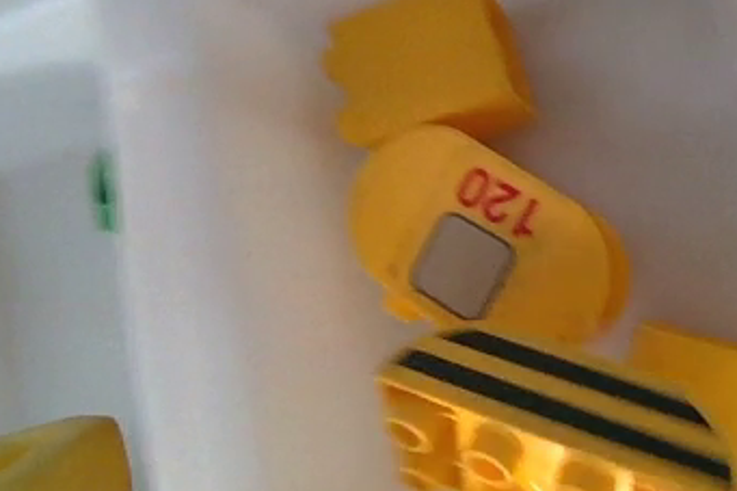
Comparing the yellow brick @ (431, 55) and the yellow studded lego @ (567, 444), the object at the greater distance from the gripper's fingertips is the yellow brick.
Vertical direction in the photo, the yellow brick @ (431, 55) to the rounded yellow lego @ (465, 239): down.
